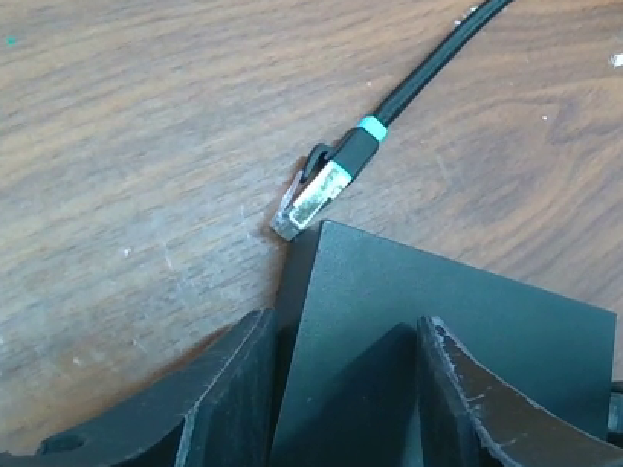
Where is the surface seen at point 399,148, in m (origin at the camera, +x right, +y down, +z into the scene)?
(0.028, -0.027, 0.188)

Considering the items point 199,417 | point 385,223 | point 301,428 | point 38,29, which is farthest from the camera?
point 385,223

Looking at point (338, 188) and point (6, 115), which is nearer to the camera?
point (6, 115)

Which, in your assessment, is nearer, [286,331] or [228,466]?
[228,466]

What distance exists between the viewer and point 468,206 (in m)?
0.193

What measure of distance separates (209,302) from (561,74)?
0.156 meters

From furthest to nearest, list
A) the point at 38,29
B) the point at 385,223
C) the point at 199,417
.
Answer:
the point at 385,223, the point at 38,29, the point at 199,417

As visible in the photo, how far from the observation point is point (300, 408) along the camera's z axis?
0.140 metres

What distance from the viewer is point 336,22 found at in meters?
0.189

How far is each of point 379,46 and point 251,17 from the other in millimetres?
42

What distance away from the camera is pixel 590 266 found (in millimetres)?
206

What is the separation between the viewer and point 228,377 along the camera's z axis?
102 mm

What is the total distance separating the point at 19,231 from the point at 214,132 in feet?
0.179

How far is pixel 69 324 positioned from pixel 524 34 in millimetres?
180

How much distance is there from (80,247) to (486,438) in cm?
11.4

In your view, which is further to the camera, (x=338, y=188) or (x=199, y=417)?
(x=338, y=188)

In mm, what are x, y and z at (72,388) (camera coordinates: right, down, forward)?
(-56, 36, 146)

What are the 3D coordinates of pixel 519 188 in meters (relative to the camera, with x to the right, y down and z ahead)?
(0.073, -0.016, 0.201)

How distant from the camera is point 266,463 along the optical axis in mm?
136

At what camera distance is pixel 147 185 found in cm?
16.1

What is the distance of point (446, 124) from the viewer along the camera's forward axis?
0.196m

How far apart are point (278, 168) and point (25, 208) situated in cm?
6.5

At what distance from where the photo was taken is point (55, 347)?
0.482ft
